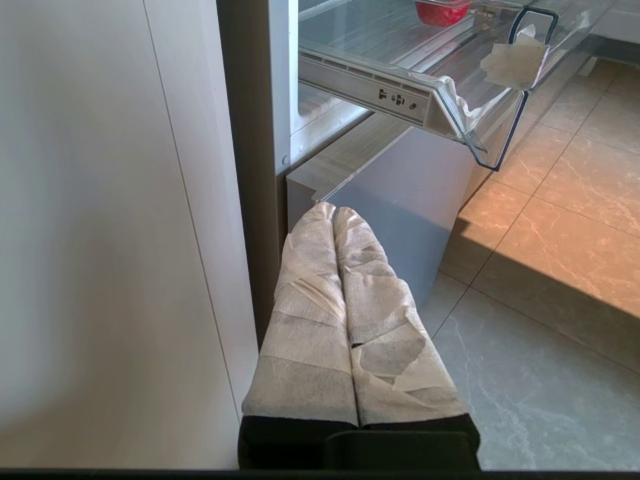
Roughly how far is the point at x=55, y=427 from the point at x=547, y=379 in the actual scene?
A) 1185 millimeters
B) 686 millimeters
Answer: A
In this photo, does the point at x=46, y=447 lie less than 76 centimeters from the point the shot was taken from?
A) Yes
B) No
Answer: A
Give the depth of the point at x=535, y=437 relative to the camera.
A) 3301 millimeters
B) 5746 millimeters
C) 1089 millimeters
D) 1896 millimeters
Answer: C
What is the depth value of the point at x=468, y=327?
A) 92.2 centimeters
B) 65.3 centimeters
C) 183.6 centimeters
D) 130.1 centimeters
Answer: D
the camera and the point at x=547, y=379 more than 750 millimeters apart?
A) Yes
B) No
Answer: A
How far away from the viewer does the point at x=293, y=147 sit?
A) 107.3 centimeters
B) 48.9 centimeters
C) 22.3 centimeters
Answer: B
